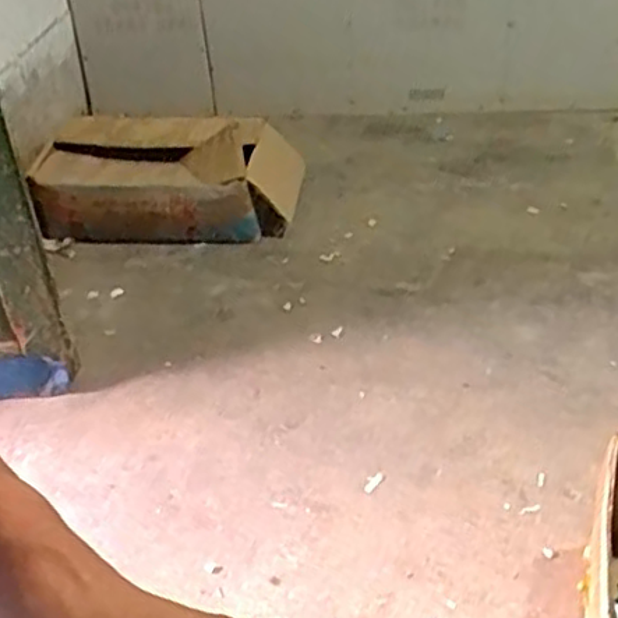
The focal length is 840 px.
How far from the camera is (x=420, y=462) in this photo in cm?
125.5

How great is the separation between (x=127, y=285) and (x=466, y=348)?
705mm

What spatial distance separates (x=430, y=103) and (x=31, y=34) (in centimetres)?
103.0

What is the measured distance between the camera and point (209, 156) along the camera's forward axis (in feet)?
5.880

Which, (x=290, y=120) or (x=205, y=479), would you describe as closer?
(x=205, y=479)

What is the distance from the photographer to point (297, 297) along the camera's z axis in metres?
1.607

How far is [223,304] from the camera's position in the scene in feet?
5.350

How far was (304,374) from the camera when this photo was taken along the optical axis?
1434 mm

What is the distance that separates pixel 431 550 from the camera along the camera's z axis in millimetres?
1137

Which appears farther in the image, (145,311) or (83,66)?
(83,66)

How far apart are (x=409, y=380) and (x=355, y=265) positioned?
15.81 inches

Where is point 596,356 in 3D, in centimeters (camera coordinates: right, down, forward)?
(48.7, 8.0, 143.3)

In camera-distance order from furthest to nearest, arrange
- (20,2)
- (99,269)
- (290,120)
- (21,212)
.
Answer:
1. (290,120)
2. (20,2)
3. (99,269)
4. (21,212)

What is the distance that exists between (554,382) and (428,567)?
1.443ft

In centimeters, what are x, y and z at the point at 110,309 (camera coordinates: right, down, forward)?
(-38.5, 0.0, 162.4)

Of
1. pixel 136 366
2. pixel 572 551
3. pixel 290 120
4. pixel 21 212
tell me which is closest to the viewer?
pixel 572 551

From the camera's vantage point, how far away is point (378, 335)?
1.486 m

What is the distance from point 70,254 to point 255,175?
431 mm

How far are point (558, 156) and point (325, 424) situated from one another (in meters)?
1.003

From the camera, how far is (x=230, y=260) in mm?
1734

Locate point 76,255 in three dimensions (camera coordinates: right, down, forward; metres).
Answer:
(-0.497, -0.113, 1.779)

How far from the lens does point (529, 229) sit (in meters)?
1.762

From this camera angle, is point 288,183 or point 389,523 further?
point 288,183
